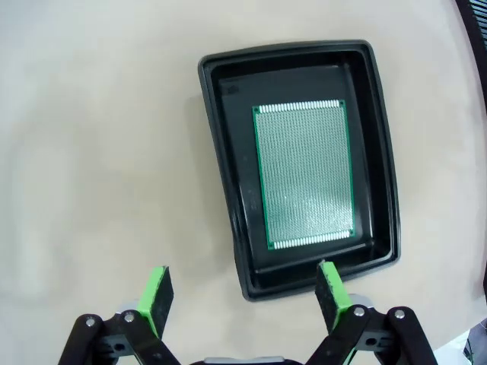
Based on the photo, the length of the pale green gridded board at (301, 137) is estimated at 12cm.
